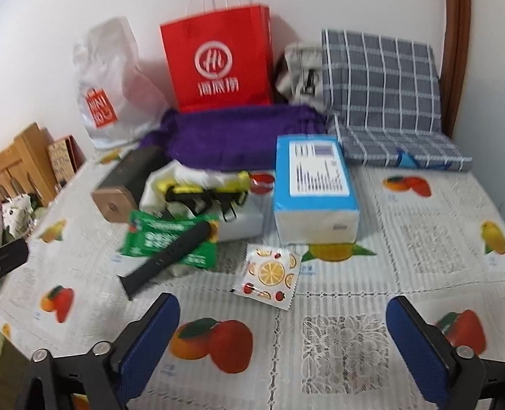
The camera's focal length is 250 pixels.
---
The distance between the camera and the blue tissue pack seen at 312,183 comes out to 27.1 cm.
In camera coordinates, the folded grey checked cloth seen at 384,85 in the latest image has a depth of 42.0 cm.
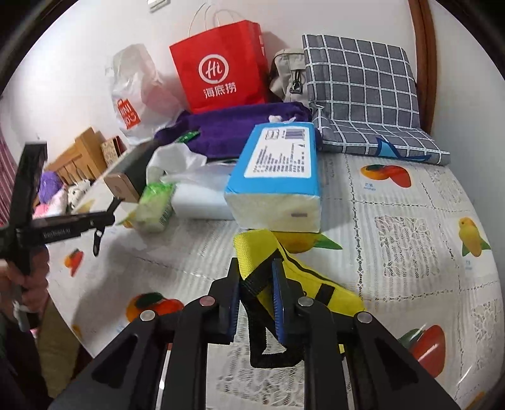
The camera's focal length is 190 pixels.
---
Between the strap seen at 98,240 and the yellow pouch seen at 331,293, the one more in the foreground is the yellow pouch.
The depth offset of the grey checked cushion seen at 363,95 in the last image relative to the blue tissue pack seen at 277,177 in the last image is 13.3 cm.
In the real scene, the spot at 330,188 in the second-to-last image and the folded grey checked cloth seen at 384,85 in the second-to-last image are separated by 33.1 cm, point to point.
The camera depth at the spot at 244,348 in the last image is 12.9 cm.
